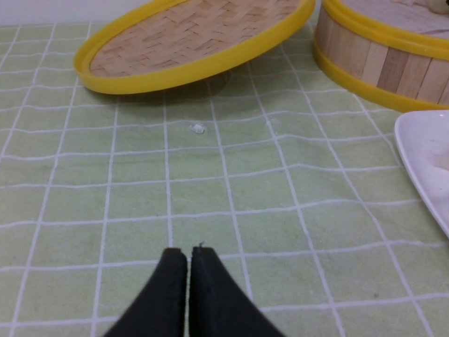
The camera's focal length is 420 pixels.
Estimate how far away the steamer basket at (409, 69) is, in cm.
37.7
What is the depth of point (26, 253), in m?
0.293
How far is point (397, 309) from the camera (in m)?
0.253
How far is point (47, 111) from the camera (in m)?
0.427
